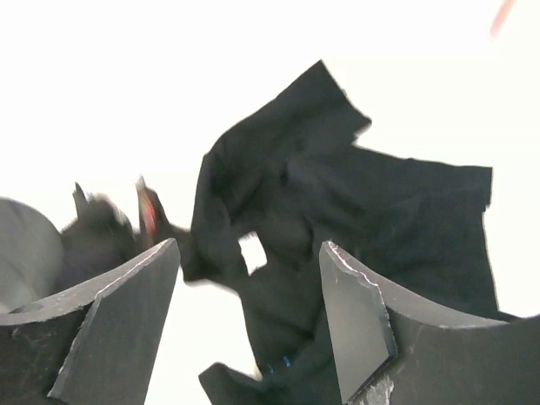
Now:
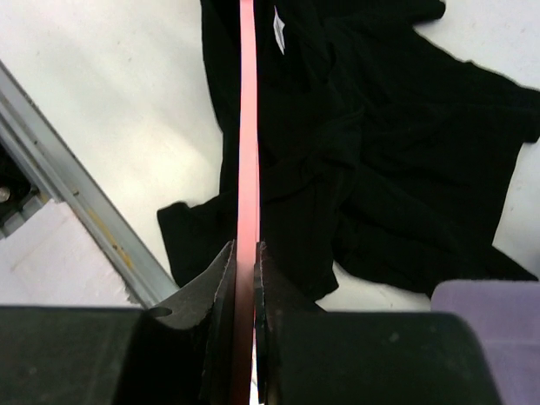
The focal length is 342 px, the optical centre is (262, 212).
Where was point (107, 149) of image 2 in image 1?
hidden
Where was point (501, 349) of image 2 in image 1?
out of view
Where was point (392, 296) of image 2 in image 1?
hidden
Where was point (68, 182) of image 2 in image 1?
hidden
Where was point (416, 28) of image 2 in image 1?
[355, 143]
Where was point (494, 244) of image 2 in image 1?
[501, 307]
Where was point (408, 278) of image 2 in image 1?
hidden
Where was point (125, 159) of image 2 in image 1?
hidden
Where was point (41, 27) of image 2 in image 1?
hidden
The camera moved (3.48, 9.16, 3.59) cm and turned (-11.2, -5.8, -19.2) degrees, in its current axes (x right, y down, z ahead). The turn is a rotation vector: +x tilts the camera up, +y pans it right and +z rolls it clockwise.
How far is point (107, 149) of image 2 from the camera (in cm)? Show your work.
In image 1: hidden, so can't triangulate
Depth by eye ≈ 42.5 cm
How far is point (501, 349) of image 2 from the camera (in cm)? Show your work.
In image 1: out of view, so can't triangulate
Depth by eye ≈ 14.6 cm
